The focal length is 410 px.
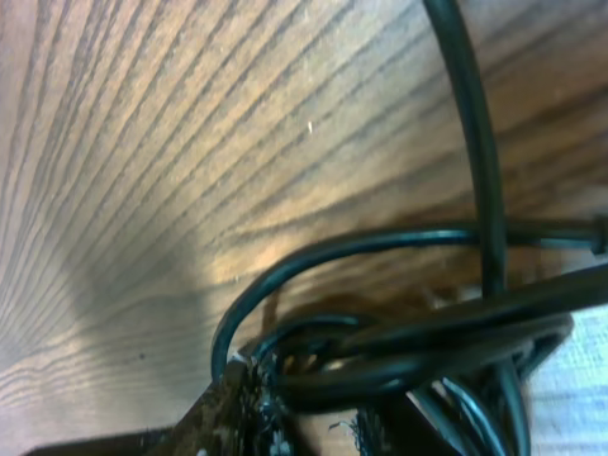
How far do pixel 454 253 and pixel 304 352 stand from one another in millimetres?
58

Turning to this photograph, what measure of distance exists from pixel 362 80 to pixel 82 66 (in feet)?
0.338

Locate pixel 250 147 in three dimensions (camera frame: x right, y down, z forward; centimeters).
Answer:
(-1.5, -2.3, 11.7)

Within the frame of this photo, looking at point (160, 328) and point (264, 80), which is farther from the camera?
point (160, 328)

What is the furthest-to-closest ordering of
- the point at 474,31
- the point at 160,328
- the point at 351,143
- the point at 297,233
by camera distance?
the point at 160,328 > the point at 297,233 > the point at 351,143 > the point at 474,31

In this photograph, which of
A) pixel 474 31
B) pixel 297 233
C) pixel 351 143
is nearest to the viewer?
pixel 474 31

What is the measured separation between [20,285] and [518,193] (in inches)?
10.77

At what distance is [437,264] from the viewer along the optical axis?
0.331 ft

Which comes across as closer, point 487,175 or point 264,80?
point 487,175

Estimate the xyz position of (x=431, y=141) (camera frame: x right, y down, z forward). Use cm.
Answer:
(2.8, -1.9, 9.0)

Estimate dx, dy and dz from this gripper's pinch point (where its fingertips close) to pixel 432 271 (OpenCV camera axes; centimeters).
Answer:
(3.0, -2.3, 0.7)

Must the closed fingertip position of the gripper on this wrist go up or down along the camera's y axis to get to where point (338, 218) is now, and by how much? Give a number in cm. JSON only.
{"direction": "up", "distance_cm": 3.7}

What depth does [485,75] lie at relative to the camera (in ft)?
0.261

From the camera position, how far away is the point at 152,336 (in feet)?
0.619

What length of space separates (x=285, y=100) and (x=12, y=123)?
143mm

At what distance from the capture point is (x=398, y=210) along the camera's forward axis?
0.330ft

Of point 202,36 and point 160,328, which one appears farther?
point 160,328

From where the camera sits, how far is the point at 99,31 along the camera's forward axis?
13.0 centimetres

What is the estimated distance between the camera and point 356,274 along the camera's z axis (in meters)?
0.115

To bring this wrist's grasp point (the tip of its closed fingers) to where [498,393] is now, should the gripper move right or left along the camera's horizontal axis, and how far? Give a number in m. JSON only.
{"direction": "right", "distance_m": 0.045}

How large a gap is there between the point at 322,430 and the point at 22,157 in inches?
6.87

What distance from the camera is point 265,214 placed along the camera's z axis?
0.124m

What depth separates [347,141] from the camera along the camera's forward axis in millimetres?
101

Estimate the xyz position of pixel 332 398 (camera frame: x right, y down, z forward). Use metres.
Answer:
(0.006, 0.036, 0.086)

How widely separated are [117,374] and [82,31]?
0.174m

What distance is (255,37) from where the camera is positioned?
0.337 ft

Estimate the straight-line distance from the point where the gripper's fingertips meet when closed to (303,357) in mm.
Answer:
35
